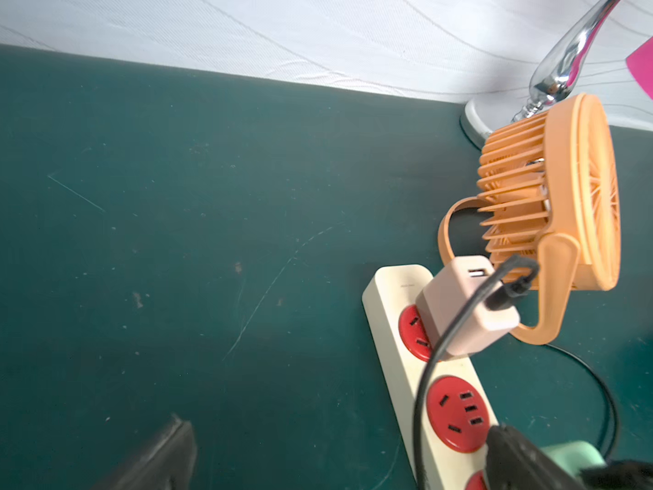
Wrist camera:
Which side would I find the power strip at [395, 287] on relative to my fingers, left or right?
Right, as far as I can tell.
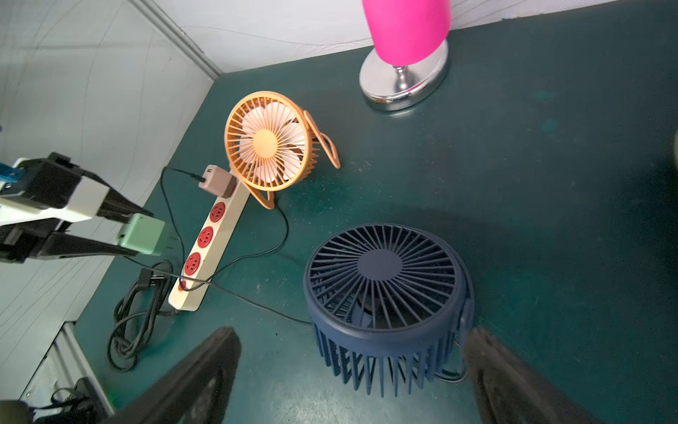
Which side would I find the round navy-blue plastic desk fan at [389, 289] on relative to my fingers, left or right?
Right, as far as I can tell.
